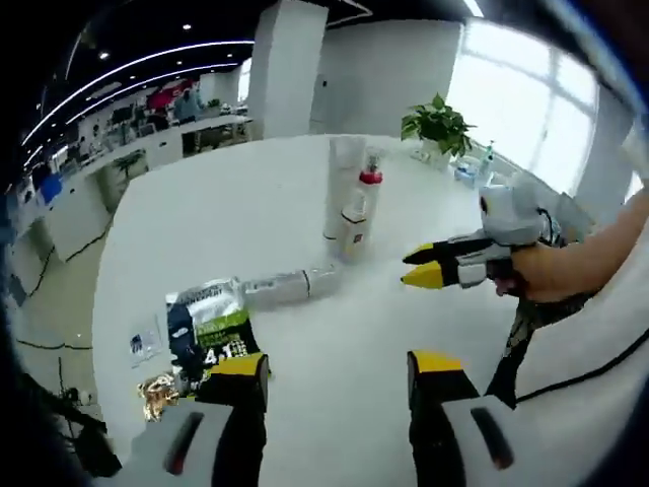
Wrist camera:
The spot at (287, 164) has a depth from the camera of 64.8 cm.
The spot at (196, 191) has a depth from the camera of 47.3 cm.
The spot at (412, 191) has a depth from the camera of 60.3 cm.
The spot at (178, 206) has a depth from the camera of 41.3 cm.
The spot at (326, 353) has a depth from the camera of 22.3 cm.
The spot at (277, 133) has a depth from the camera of 235.8 cm.
